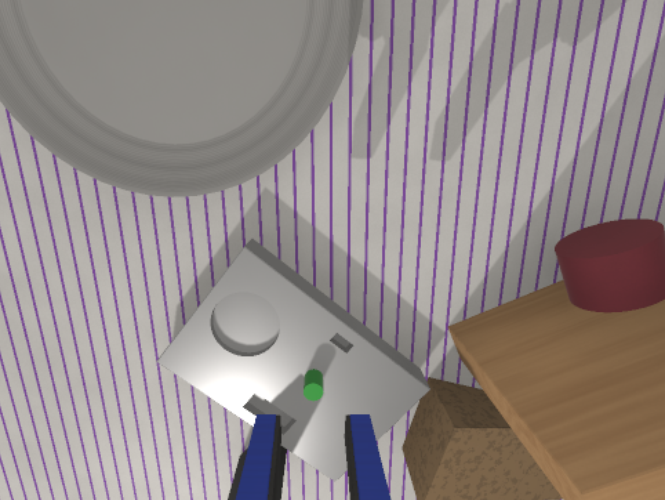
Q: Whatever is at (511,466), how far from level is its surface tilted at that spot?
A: Around 17°
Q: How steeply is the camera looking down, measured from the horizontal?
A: Around 78°
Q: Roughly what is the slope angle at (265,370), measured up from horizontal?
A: Around 0°
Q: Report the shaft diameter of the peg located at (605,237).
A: Around 4 cm
